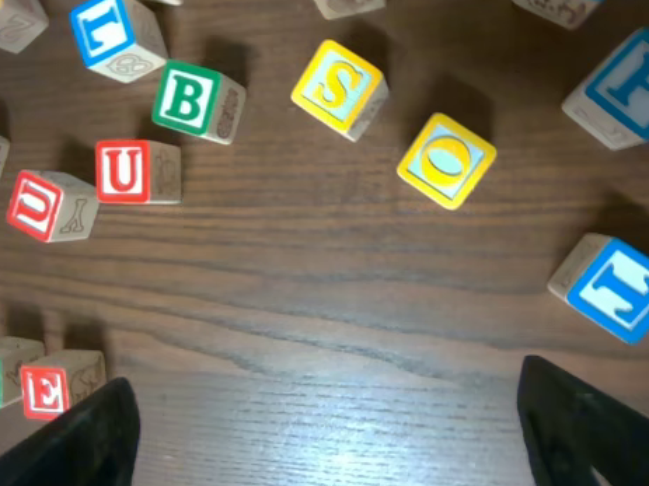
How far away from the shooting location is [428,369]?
0.221 m

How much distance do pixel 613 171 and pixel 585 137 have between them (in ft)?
0.061

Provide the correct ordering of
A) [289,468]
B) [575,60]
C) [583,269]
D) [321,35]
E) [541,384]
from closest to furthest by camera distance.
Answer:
[541,384]
[583,269]
[575,60]
[321,35]
[289,468]

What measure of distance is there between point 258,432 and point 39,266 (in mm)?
164

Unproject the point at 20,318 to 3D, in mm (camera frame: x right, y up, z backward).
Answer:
(-189, -47, -275)

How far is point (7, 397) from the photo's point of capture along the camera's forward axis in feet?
0.814

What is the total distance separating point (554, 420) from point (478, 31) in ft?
0.585

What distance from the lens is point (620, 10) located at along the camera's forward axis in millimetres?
191

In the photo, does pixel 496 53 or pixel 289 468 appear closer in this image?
pixel 496 53

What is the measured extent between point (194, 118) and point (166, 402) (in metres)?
0.159

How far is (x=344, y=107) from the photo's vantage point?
0.191 m

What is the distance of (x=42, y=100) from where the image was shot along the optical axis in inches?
10.22

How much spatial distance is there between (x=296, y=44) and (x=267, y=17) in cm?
2.1

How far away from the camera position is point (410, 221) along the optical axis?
0.715 ft

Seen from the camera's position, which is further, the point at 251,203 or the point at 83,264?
the point at 83,264

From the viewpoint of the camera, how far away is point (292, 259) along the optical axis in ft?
0.763

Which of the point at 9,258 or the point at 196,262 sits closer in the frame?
the point at 196,262

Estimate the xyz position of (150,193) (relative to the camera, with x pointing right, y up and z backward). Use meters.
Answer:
(-0.083, 0.024, -0.215)

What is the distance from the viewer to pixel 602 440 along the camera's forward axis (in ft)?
0.228

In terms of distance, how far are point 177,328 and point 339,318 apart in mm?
92

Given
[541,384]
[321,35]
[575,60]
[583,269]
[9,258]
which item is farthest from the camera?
[9,258]

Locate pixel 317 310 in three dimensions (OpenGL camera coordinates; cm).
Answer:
(-0.4, -3.4, -23.2)

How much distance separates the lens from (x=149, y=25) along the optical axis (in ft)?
0.749
